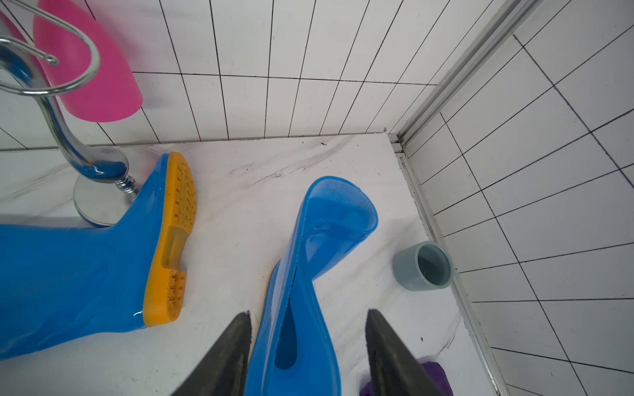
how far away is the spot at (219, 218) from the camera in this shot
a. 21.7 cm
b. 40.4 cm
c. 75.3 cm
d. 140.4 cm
b

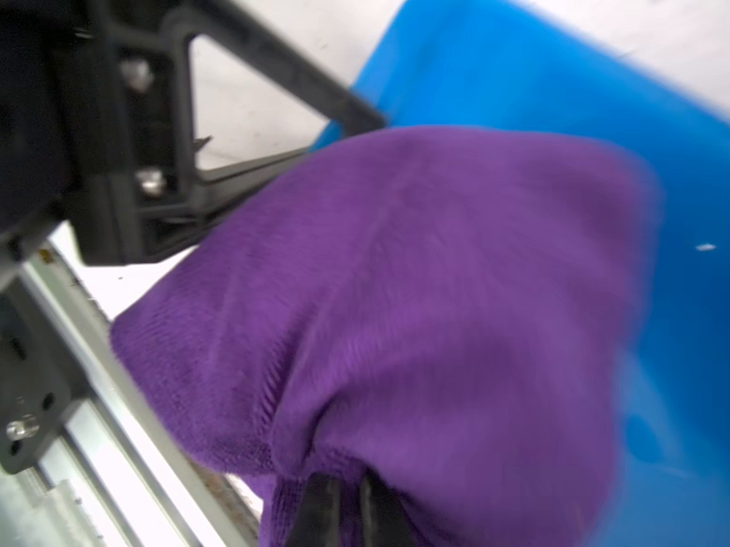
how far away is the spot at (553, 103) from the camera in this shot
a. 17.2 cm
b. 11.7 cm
b

